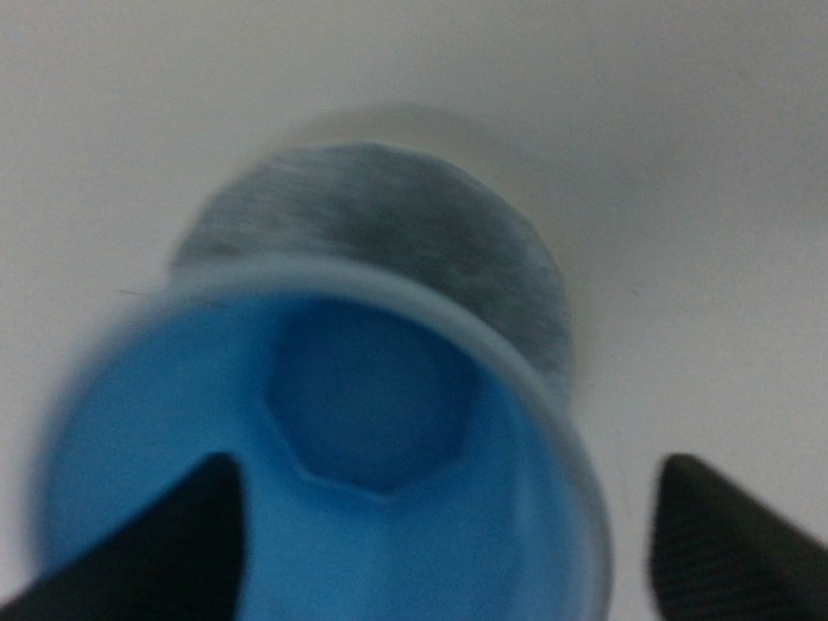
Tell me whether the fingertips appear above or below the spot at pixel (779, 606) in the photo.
above
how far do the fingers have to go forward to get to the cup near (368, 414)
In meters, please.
0.049 meters
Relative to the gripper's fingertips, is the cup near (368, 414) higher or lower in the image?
higher
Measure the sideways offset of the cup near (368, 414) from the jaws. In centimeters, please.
left 1.3 centimeters
